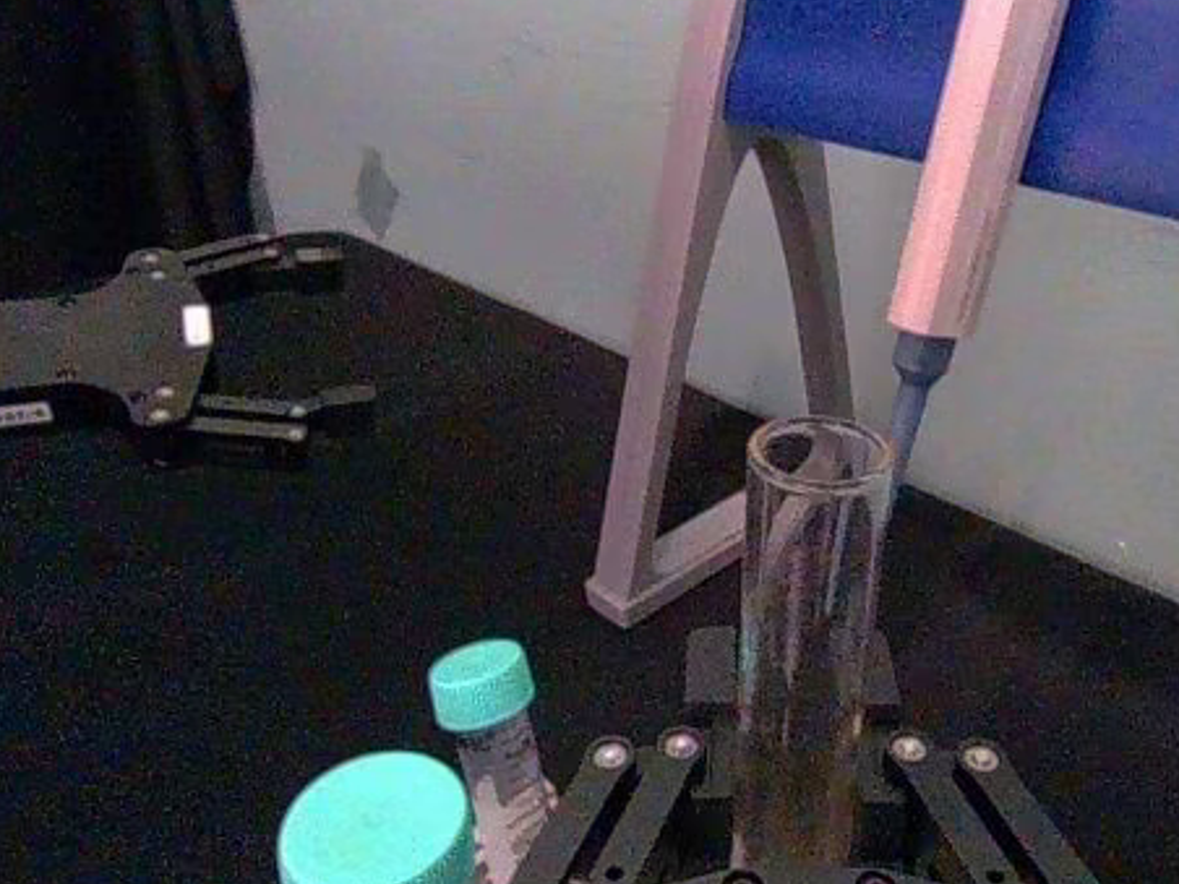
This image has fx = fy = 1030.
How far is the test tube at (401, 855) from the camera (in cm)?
18.1
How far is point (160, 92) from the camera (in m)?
0.88
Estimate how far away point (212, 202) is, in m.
0.94
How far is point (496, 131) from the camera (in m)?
0.70
